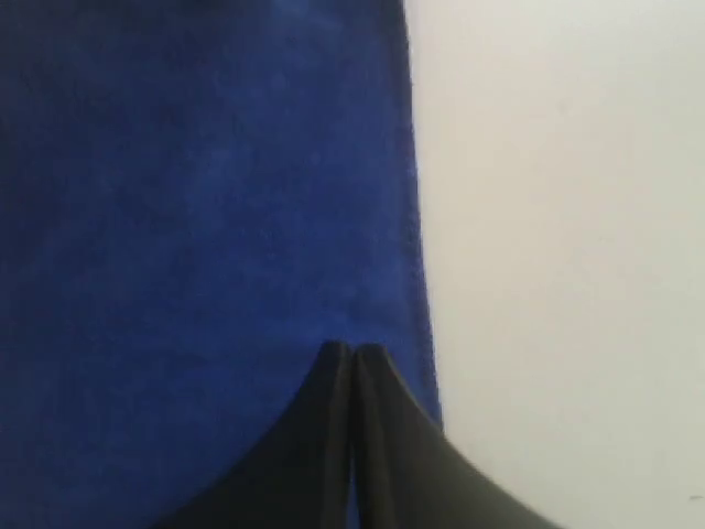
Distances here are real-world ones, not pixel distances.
the spot at pixel (497, 198) to the spot at pixel (566, 298) dist: 4.0 centimeters
depth reading for the spot at pixel (270, 387): 17.4 centimeters
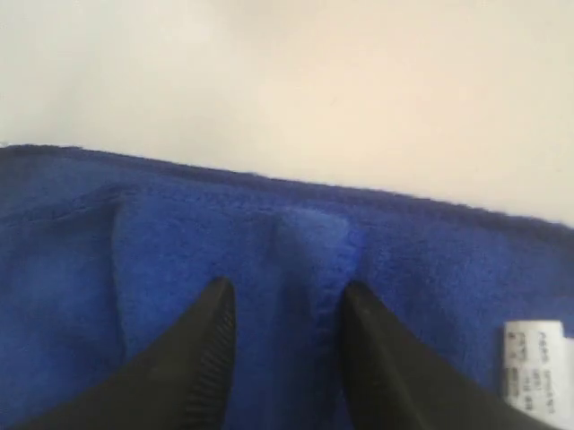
the spot at pixel (16, 234) to the spot at pixel (87, 139) dist: 5.9 centimeters
depth reading for the spot at pixel (87, 139): 21.3 centimeters
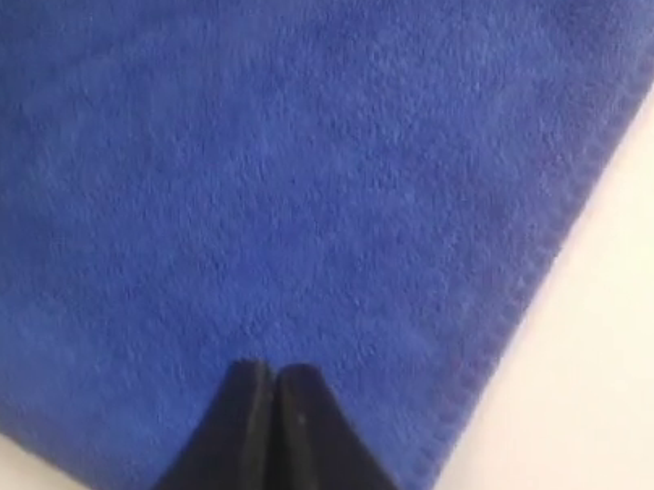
the spot at pixel (581, 321) to the spot at pixel (256, 86) dist: 9.9 centimeters
depth reading for the spot at pixel (256, 86): 20.2 centimeters
